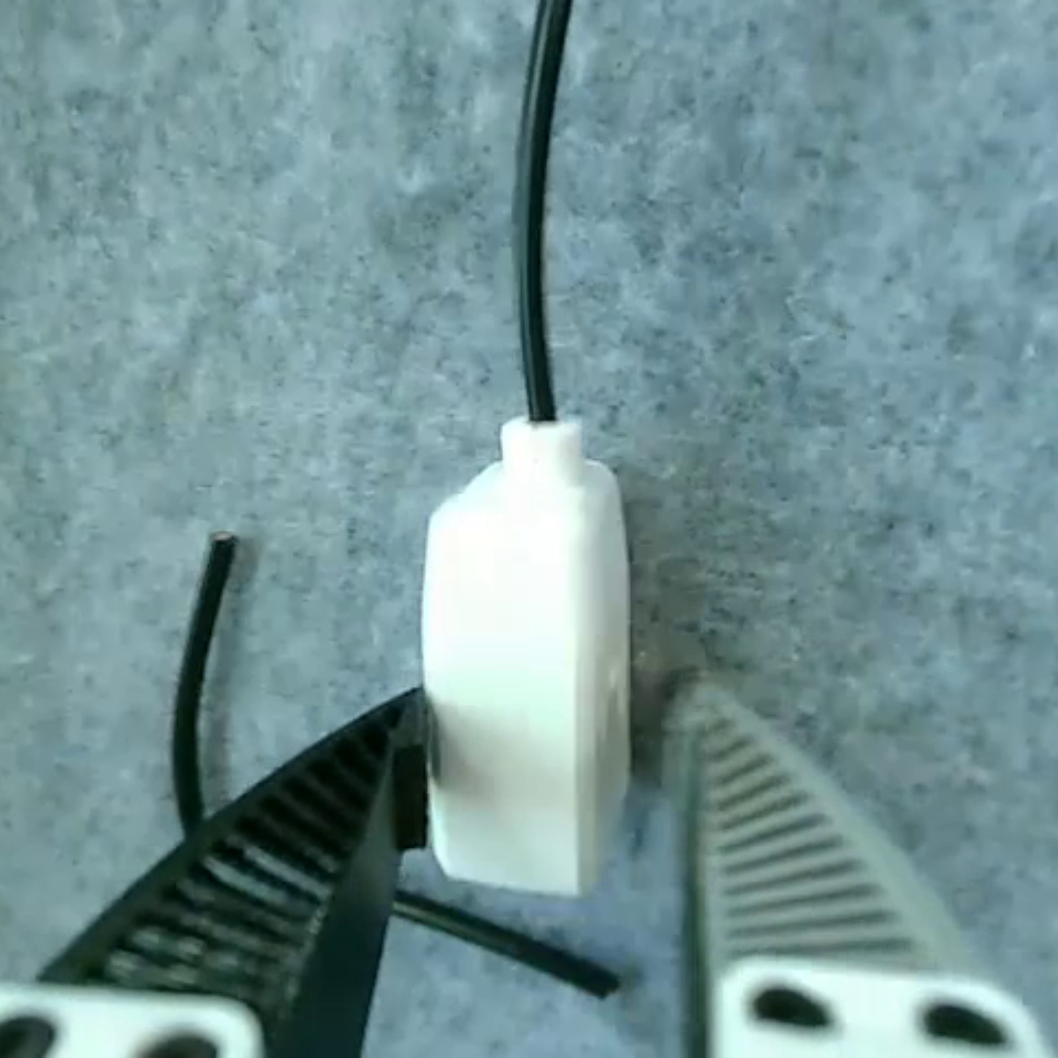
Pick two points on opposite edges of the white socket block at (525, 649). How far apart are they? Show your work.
Real span ≈ 5.7 cm
Endpoints: (525, 419), (525, 891)
Span in the image = 891 - 419 = 472 px
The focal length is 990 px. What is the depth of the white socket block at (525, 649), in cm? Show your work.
Distance from the camera = focal length × real span / span in the image = 990 × 5.7 / 472 = 12.0 cm
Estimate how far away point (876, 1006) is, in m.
0.07
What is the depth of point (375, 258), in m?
0.15
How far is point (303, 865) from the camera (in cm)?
9.3
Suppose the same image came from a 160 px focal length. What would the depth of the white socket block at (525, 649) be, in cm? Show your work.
Distance from the camera = focal length × real span / span in the image = 160 × 5.7 / 472 = 1.9 cm
